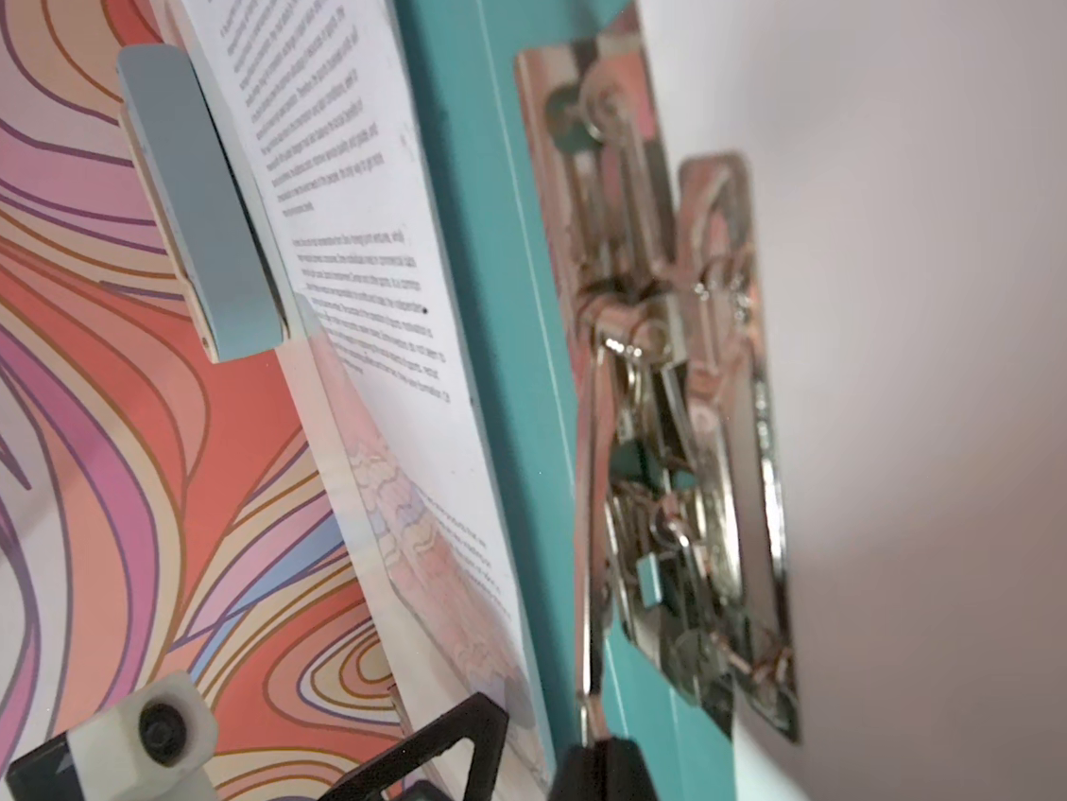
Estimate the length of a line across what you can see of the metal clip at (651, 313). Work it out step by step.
Physical span ≈ 8.8 cm
Opposite edges: (623, 32), (690, 699)
Span in the image = √((690 - 623)² + (699 - 32)²) = 670 px
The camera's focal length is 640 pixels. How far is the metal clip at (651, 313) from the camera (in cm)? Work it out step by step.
Depth = focal length × physical span / span in the image = 640 × 8.8 / 670 = 8.4 cm
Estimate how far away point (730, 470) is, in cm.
7.5
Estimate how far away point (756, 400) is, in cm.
6.8
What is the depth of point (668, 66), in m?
0.06
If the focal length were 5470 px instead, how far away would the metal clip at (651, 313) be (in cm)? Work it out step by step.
Depth = focal length × physical span / span in the image = 5470 × 8.8 / 670 = 71.8 cm
